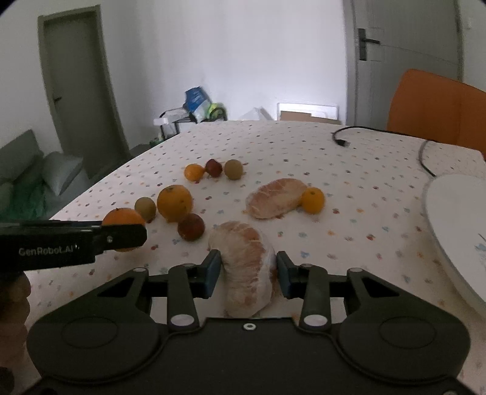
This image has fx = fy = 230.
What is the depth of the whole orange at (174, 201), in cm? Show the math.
Real size ≈ 3.9 cm
Edges: (160, 214), (188, 190)
Size in the image = √((188 − 160)² + (214 − 190)²) = 37 px
Depth = focal length × real size ÷ size in the image = 230 × 3.9 ÷ 37 = 24.2 cm
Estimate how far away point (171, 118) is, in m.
1.892
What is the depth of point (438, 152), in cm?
31.3
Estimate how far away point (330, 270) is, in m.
0.164
